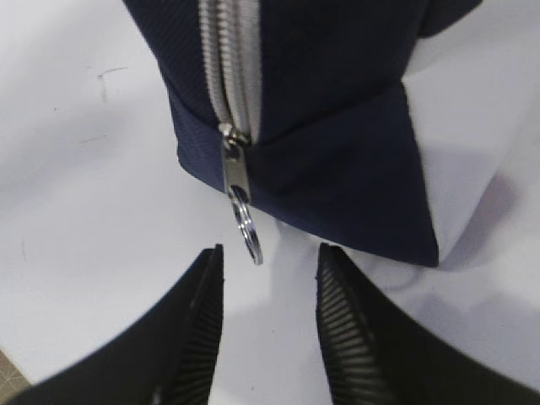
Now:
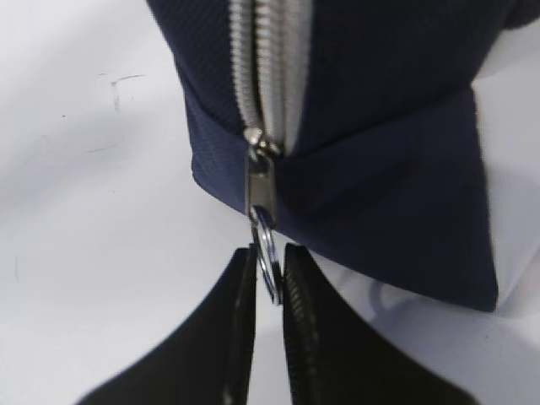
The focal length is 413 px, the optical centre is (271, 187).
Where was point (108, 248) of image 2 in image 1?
[105, 228]
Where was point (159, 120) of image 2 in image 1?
[145, 109]
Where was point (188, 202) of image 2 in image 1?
[175, 184]
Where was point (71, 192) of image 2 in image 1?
[67, 179]
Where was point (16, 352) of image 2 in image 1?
[29, 320]
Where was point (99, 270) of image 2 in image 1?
[97, 247]
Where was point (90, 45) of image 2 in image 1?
[75, 39]
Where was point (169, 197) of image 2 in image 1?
[157, 181]
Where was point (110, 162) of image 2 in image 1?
[102, 150]
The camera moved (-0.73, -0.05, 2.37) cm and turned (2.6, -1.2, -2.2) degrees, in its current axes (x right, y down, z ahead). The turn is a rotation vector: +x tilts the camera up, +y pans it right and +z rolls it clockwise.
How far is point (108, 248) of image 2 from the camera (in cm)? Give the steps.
Same point in image 1: (105, 228)
Lens distortion: small
With the camera's turn undone = (105, 228) rotated by (-2.6, 1.2, 2.2) degrees = (112, 240)
Shift in y = 240 - 248 = -8 px, too small to triangulate
Depth by eye ≈ 19.4 cm
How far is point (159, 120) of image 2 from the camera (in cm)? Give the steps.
Same point in image 1: (145, 109)
Lens distortion: small
With the camera's turn undone = (145, 109) rotated by (-2.6, 1.2, 2.2) degrees = (158, 124)
Shift in y = 124 - 120 = 4 px, too small to triangulate
Depth by eye ≈ 24.5 cm
